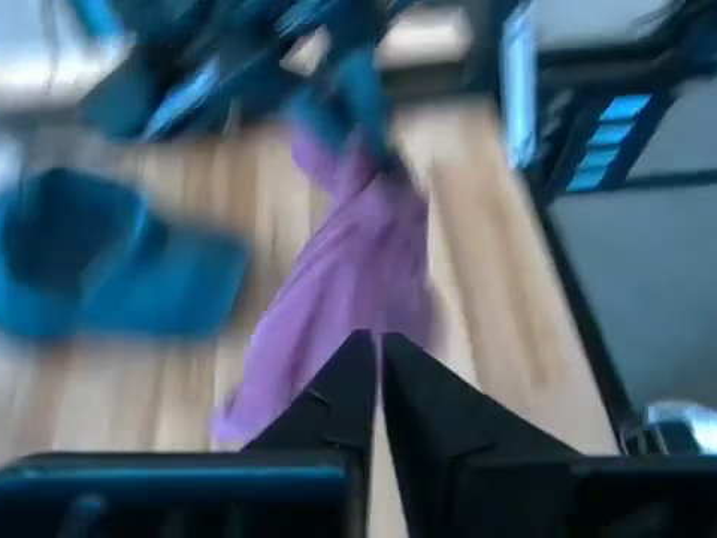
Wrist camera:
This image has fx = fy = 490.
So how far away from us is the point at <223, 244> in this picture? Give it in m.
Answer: 0.44 m
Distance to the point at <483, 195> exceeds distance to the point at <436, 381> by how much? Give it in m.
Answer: 0.45 m
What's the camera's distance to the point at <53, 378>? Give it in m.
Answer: 0.42 m
